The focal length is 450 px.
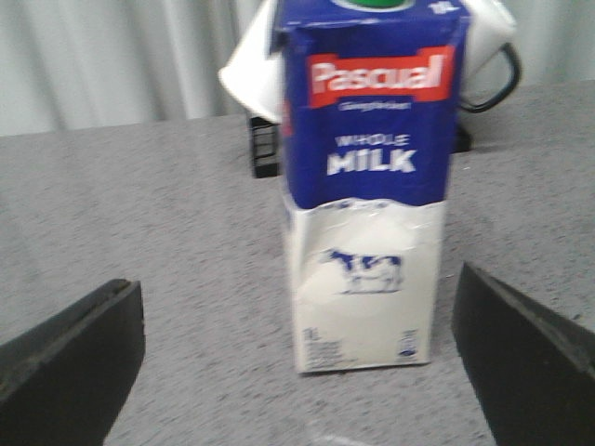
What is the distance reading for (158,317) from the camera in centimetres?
31.3

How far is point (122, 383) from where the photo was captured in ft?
0.306

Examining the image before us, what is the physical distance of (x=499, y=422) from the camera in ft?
0.273

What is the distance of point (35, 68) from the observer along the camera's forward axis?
59.2 centimetres

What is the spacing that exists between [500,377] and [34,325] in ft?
1.063

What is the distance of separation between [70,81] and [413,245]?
0.553 metres

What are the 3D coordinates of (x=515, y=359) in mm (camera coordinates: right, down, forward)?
(37, 27, 79)

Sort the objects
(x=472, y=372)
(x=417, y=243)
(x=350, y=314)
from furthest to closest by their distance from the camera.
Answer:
(x=350, y=314) > (x=417, y=243) > (x=472, y=372)

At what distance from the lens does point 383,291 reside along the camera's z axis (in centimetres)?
22.8

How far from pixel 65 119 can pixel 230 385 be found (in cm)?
51.3

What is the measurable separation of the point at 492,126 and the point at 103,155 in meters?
0.452

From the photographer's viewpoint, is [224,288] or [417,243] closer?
[417,243]

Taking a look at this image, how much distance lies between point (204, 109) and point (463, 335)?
1.871ft

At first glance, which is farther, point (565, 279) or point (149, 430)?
point (565, 279)

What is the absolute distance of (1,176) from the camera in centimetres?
51.8

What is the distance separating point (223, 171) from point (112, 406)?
40.4 cm

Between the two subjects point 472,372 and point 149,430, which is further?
point 149,430

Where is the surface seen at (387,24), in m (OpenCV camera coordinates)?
(0.032, -0.065, 0.167)

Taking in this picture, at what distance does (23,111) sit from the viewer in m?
0.613

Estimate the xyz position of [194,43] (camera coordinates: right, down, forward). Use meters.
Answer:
(-0.130, -0.201, 0.578)

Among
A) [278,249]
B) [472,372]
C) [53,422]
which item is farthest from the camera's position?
[278,249]

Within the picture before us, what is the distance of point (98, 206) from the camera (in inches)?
17.46

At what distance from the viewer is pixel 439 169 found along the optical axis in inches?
7.65
